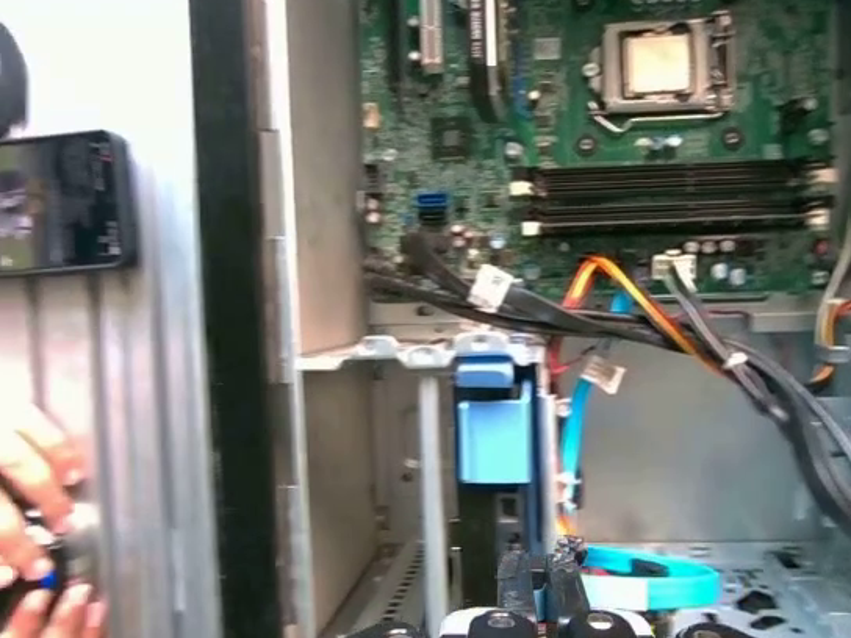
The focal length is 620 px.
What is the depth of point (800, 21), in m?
0.31
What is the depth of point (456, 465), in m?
0.20
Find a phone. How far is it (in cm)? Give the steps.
Position in the image: (68, 218)
Edge pixels: (58, 137), (70, 271)
Size in pixels = sqrt((70 - 58)^2 + (271 - 137)^2) = 135 px
Real size: about 7.7 cm
Distance = focal length * real size / size in pixels = 620 * 7.7 / 135 = 35.4 cm
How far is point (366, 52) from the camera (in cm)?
33.0
